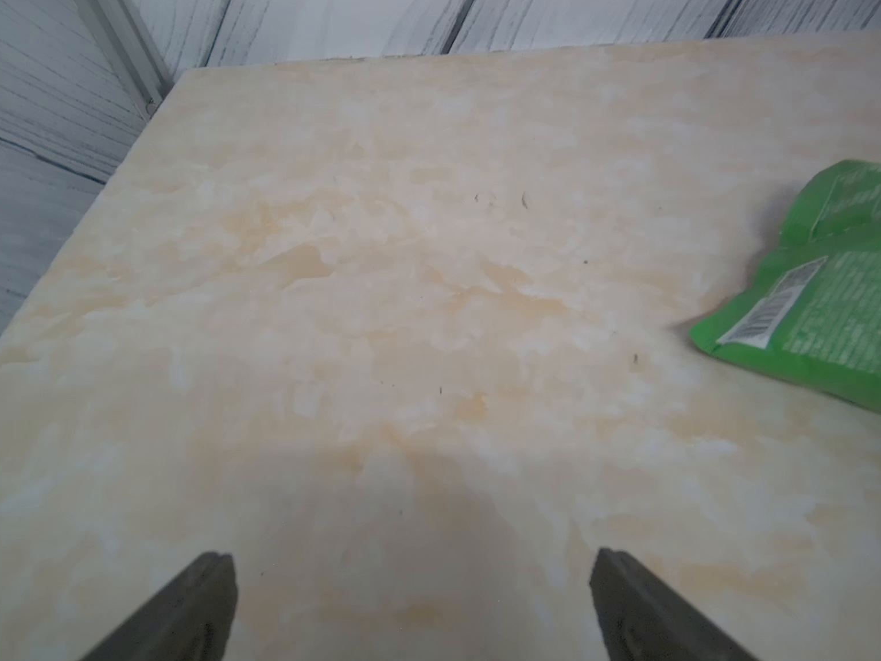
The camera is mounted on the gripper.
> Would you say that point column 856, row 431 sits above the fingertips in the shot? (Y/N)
Y
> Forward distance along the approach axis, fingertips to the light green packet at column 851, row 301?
6.6 cm
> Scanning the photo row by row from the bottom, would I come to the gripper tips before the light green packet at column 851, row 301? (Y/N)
Y
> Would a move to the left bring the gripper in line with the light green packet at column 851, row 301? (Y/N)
N
